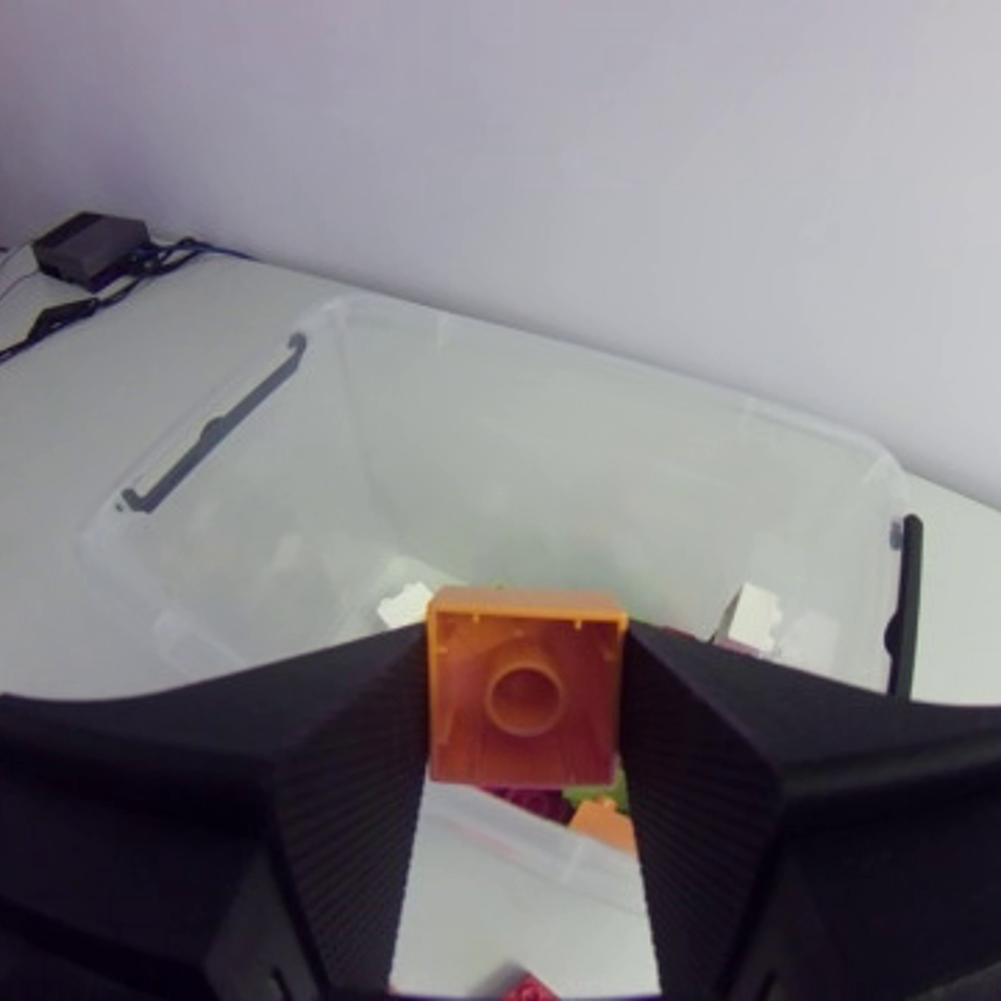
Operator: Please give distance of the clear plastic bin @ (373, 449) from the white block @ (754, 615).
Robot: About 21.9cm
